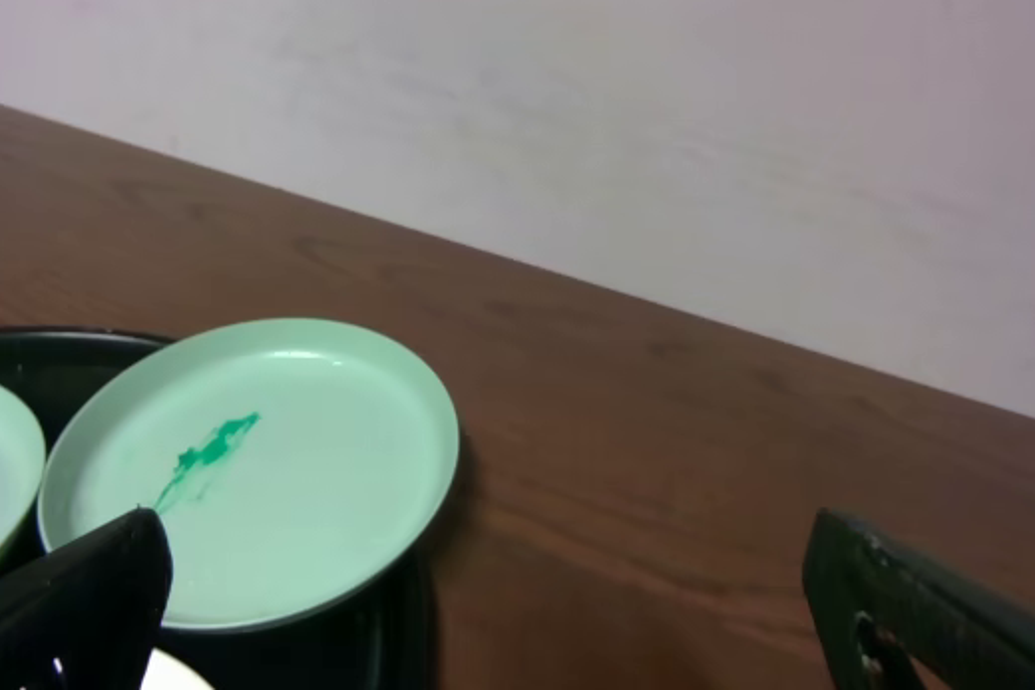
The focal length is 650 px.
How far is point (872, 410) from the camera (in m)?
0.492
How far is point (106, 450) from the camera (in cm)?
30.7
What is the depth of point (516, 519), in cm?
33.6
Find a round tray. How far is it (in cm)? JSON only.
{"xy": [359, 647], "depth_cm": 25.6}
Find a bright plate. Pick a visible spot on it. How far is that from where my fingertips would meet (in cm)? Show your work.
Where the fingertips would meet: at (474, 566), depth ~ 9.5 cm
Bright plate: at (271, 432), depth ~ 32.8 cm
Ahead = object depth - fingertip depth = 32.8 - 9.5 = 23.3 cm
Right of the fingertips ~ -10.3 cm
Down from the fingertips ~ 1.8 cm
Total distance = sqrt(ahead**2 + right**2 + down**2) = sqrt(23.3**2 + (-10.3)**2 + 1.8**2) = 25.5 cm
